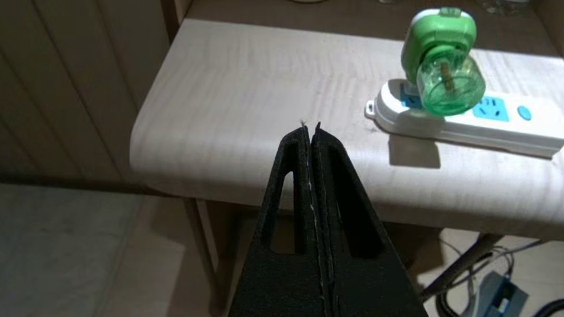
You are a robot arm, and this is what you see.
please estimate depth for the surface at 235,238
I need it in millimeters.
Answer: 1041 millimeters.
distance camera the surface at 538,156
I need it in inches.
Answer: 13.6 inches.
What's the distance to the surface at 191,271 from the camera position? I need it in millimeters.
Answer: 1019 millimeters.
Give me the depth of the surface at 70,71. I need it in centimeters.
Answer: 80.4 centimeters.
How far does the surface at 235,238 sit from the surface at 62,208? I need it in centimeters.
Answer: 55.1 centimeters.
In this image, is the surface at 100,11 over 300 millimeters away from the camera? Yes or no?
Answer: Yes.
